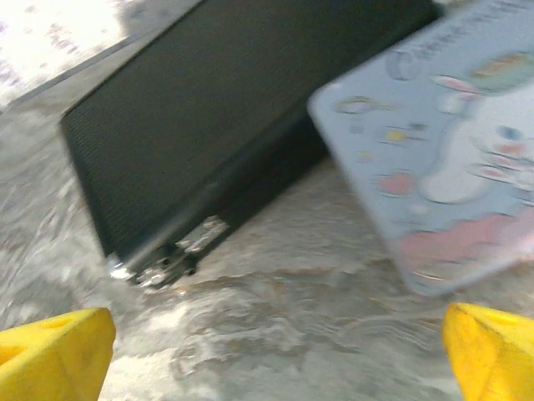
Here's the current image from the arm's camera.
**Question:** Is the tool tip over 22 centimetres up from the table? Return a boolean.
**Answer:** False.

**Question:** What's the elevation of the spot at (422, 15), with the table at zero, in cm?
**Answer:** Approximately 6.4 centimetres.

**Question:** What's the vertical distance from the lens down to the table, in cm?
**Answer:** Approximately 22.9 centimetres.

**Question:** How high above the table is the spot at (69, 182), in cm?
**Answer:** Approximately 0.0 centimetres.

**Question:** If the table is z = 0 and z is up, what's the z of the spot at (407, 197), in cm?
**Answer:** Approximately 7.2 centimetres.

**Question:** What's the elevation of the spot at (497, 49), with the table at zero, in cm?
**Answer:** Approximately 7.5 centimetres.

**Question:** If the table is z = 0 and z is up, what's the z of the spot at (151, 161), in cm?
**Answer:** Approximately 6.4 centimetres.

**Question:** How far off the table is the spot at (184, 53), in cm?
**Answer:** Approximately 6.5 centimetres.

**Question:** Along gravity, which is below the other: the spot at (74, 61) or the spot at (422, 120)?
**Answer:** The spot at (74, 61).

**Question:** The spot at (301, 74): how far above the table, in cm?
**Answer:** Approximately 6.5 centimetres.

